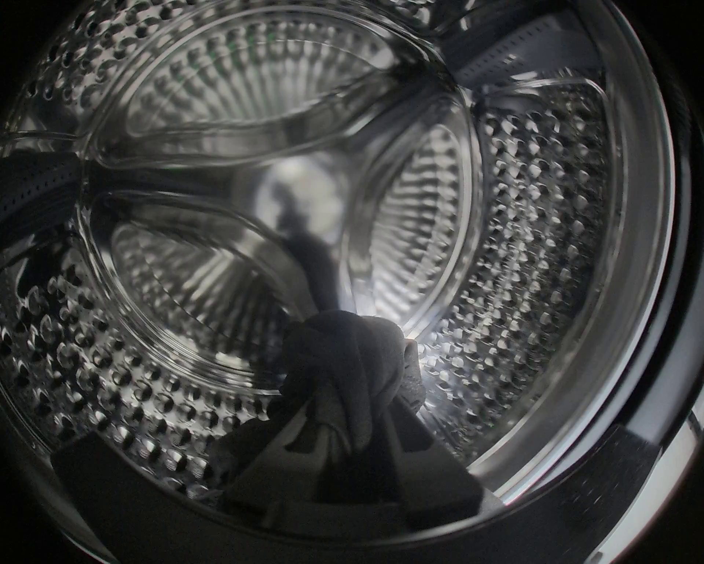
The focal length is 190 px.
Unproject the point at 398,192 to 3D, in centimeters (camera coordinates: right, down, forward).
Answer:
(5.2, -10.1, 19.9)

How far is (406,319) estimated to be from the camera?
29.3cm

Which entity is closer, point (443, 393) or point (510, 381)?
point (510, 381)

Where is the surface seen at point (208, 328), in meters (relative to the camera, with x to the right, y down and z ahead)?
(-0.170, 0.056, 0.192)

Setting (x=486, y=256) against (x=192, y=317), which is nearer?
(x=192, y=317)

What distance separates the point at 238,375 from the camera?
8.09 inches

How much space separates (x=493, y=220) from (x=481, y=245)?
0.130 feet

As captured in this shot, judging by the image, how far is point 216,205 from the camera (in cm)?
12.7

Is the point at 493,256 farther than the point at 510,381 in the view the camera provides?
Yes

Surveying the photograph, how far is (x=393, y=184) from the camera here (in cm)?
18.9

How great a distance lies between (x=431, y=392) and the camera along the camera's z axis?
226mm

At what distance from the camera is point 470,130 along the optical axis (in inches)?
7.21

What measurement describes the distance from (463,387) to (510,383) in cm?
5.9

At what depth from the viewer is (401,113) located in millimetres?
156

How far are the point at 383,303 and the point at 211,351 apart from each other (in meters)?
0.232

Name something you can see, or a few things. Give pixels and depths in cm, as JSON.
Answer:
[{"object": "drum", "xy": [514, 221], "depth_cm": 18.8}]

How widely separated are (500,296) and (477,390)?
0.120 metres

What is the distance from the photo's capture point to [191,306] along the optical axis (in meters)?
0.175
